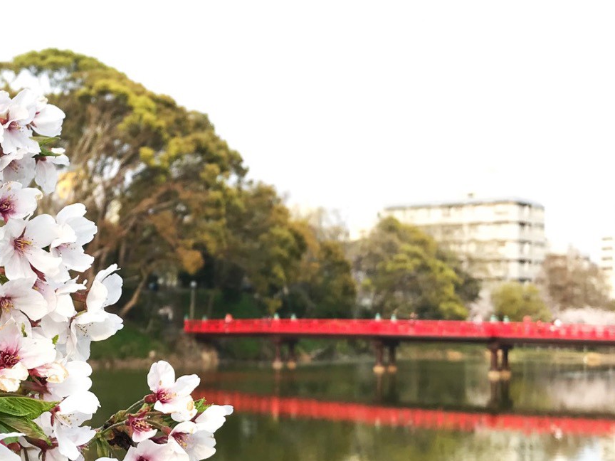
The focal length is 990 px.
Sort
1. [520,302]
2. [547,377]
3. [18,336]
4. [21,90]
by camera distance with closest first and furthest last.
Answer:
[18,336] < [21,90] < [547,377] < [520,302]

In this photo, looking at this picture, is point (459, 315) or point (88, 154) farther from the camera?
point (459, 315)

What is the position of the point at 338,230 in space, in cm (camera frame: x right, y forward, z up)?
(126, 4278, -2)

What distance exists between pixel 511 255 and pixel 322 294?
3496 centimetres

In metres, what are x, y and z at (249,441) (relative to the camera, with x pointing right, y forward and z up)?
(-0.85, 14.48, -3.08)

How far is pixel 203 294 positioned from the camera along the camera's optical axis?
102ft

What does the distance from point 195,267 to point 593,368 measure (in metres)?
19.5

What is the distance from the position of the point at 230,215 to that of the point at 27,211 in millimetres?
27580

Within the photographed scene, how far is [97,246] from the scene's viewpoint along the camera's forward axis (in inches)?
916

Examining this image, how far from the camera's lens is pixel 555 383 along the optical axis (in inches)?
1151

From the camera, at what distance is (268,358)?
3202cm

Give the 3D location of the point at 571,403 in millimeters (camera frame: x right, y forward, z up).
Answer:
(5728, 22655, -3787)

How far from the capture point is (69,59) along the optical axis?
78.0ft

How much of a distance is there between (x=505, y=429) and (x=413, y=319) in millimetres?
19404

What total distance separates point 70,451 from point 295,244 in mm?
30370

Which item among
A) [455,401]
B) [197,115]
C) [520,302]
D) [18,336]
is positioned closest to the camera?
[18,336]

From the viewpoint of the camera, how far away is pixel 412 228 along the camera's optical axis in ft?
143

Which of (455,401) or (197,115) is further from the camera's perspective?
(197,115)

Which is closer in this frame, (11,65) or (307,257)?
(11,65)

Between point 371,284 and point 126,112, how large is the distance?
18.6m

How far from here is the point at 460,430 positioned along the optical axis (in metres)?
17.3

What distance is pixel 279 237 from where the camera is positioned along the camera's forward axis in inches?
1197

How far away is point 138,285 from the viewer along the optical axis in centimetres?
2645
